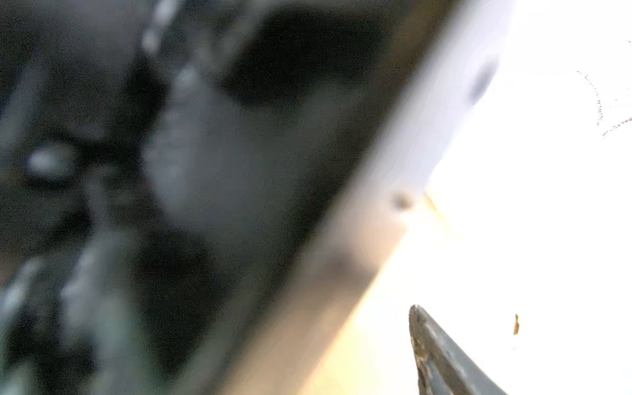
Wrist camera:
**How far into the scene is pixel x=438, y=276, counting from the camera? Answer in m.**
Approximately 0.134 m.

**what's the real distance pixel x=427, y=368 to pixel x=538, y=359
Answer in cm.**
Approximately 12.9 cm.

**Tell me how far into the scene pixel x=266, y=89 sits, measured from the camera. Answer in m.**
Approximately 0.029 m.

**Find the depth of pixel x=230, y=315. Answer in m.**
Approximately 0.078 m.

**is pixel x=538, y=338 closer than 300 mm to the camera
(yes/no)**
Yes.

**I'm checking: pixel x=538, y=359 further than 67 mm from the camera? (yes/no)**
Yes.

